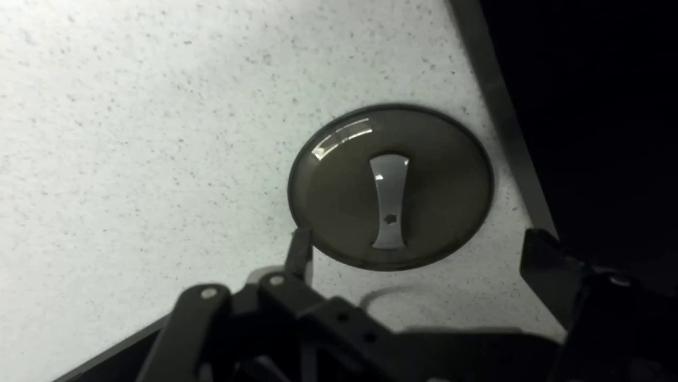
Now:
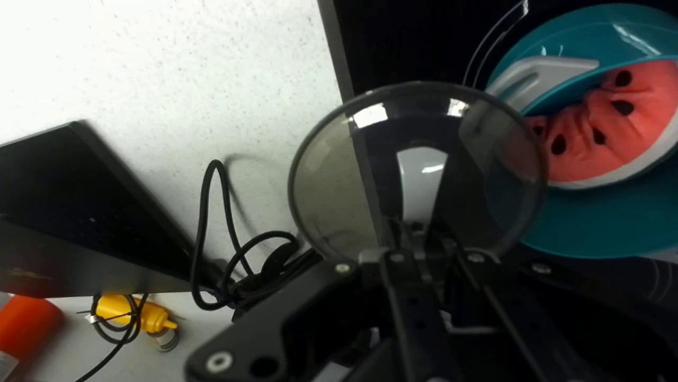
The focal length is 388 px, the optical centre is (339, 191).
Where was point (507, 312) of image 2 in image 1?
on the gripper
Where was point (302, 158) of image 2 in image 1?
moved
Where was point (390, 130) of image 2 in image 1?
moved
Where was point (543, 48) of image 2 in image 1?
out of view
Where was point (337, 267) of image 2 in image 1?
on the gripper
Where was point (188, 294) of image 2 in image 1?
out of view
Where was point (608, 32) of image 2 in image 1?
out of view
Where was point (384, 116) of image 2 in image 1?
out of view
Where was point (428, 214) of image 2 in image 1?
moved
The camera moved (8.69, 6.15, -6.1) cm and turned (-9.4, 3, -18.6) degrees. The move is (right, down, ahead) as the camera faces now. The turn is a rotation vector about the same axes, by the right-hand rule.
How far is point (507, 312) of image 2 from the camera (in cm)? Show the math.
Match in image 1: it moves with the camera, so can't triangulate
Estimated depth ≈ 9.3 cm
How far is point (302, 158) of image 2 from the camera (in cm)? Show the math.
Match in image 1: it moved, so can't triangulate
Estimated depth ≈ 16.5 cm
